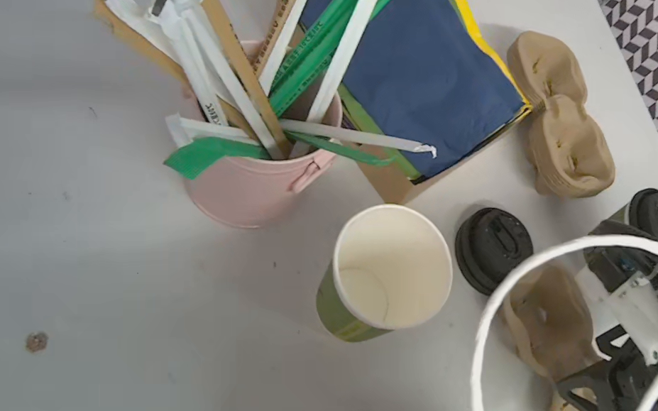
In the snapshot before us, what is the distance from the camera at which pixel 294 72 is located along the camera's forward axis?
0.388 meters

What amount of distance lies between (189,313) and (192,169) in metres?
0.178

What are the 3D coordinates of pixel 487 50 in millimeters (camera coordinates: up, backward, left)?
(175, -544, -188)

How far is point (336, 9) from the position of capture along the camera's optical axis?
0.362 metres

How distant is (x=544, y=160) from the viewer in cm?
52.4

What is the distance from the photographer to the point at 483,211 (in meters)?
0.503

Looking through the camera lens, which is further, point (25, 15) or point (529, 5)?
point (529, 5)

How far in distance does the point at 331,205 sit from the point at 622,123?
527 millimetres

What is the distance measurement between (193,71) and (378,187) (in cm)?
24.9

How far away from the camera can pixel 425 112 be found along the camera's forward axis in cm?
47.6

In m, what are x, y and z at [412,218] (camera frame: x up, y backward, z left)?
(-0.011, -0.378, -0.067)

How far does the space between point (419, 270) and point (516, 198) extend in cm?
24.2

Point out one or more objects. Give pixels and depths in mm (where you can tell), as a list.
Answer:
- green cup (386, 270)
- dark blue napkin (430, 86): 471 mm

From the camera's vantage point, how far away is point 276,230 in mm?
466

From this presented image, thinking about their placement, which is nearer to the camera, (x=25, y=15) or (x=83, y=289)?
(x=83, y=289)

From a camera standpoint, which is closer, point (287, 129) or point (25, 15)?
point (287, 129)

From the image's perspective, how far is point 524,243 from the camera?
49.5 centimetres

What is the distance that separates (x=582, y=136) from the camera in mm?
554
